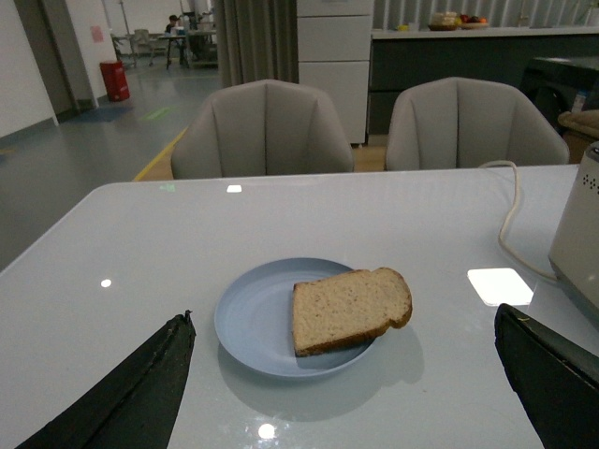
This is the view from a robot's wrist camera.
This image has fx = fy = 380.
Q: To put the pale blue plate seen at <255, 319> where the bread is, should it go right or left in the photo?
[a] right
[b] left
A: a
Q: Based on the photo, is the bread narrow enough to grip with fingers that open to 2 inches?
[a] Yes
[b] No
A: b
